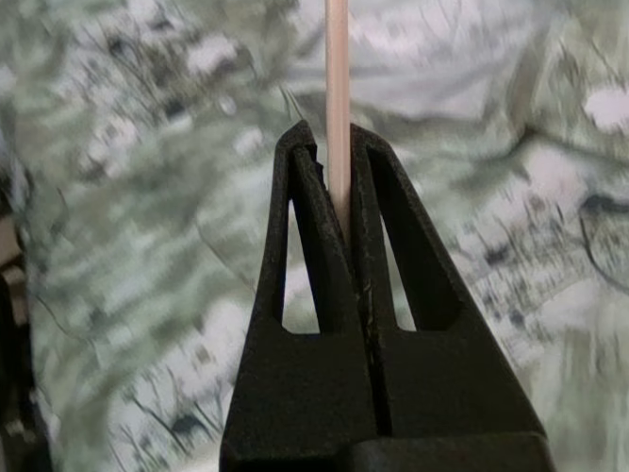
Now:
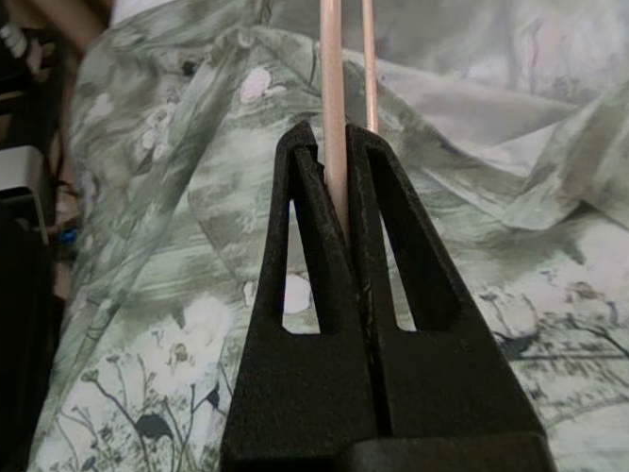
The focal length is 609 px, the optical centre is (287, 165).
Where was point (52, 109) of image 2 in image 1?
out of view
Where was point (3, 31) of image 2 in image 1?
out of view
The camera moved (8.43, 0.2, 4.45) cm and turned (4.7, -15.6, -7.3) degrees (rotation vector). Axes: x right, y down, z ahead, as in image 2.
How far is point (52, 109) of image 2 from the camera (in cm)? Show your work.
Match in image 1: out of view, so can't triangulate
Estimated depth: about 62.7 cm
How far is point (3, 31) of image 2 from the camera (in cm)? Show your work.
Match in image 1: out of view, so can't triangulate
Estimated depth: about 62.6 cm
